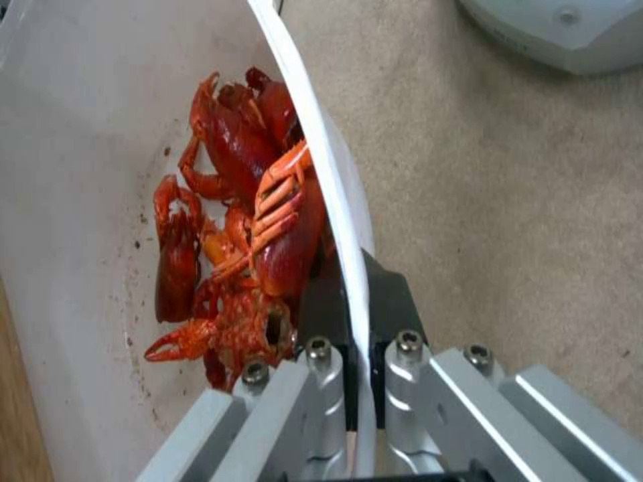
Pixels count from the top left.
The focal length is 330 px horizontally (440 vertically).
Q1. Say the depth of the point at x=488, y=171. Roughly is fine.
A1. As far as I can tell, the point at x=488, y=171 is 665 mm from the camera.

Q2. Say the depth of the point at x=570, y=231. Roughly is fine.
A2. As far as I can tell, the point at x=570, y=231 is 595 mm from the camera.

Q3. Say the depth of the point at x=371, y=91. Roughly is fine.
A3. As far as I can tell, the point at x=371, y=91 is 803 mm from the camera.

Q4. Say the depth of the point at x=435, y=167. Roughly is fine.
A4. As far as I can tell, the point at x=435, y=167 is 719 mm from the camera.

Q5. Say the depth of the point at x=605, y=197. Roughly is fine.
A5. As far as I can tell, the point at x=605, y=197 is 571 mm from the camera.

